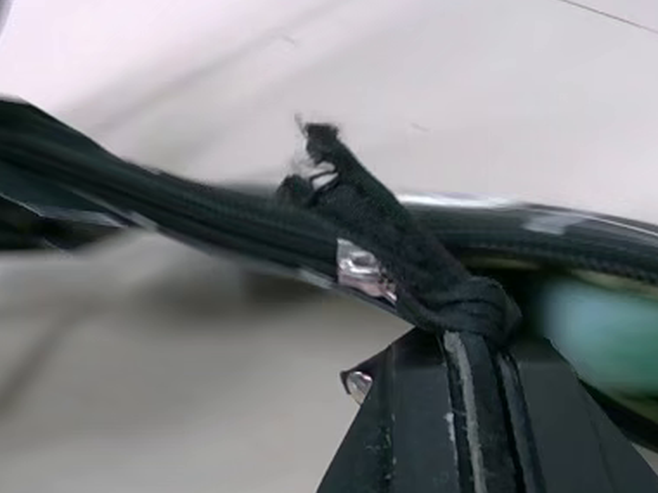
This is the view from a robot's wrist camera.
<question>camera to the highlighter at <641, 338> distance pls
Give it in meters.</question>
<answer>Approx. 0.096 m.</answer>
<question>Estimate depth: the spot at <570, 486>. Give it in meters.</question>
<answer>Approx. 0.059 m.</answer>
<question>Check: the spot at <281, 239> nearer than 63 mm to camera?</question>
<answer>No.</answer>
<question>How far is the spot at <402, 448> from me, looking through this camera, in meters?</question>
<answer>Approx. 0.065 m.</answer>
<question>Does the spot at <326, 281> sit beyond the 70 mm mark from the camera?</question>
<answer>Yes.</answer>
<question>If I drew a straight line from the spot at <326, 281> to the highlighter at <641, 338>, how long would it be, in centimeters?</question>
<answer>Approx. 4.7 cm.</answer>
